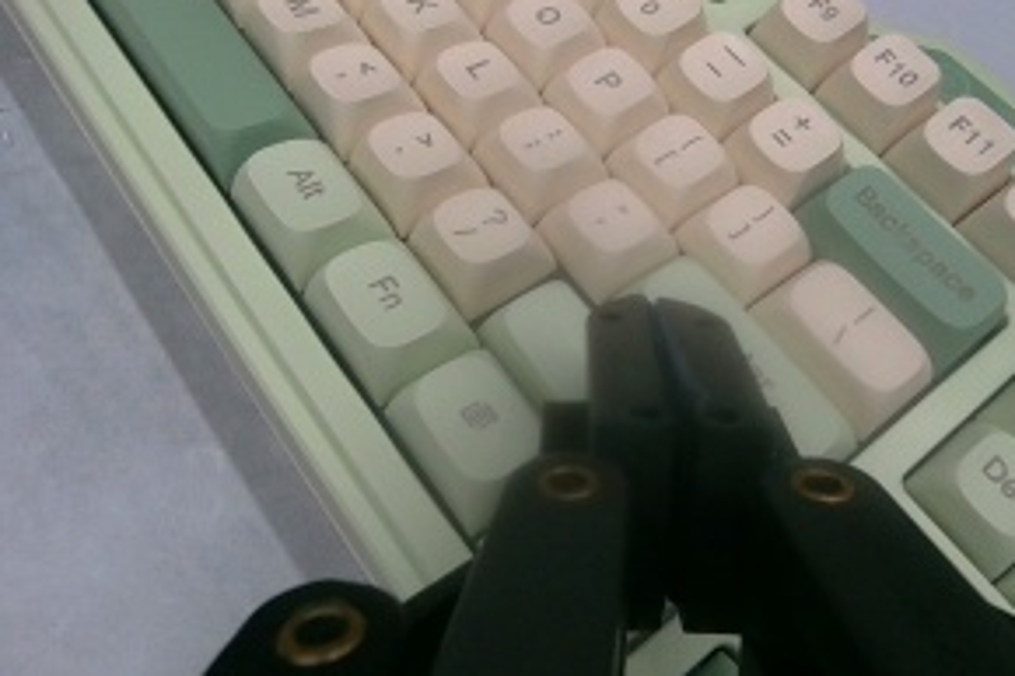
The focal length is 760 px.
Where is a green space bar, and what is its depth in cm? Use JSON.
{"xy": [208, 78], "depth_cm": 12.6}
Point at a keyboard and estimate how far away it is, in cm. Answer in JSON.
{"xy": [449, 127], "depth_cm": 13.4}
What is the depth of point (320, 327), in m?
0.118
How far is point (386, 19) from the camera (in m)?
0.138
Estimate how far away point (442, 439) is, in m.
0.102
